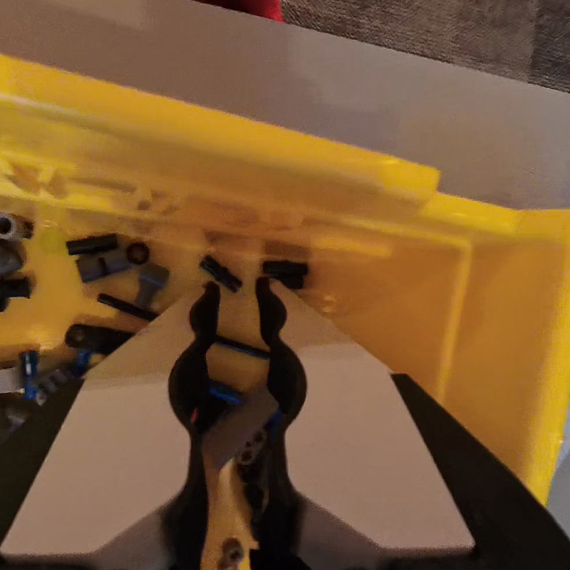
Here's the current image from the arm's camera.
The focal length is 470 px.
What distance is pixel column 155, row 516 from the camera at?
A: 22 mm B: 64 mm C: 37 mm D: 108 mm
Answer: B
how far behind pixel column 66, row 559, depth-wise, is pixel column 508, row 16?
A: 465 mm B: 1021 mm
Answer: B
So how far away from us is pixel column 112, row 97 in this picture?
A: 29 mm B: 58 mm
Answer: B
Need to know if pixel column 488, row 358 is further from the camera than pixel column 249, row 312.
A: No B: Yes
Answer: A
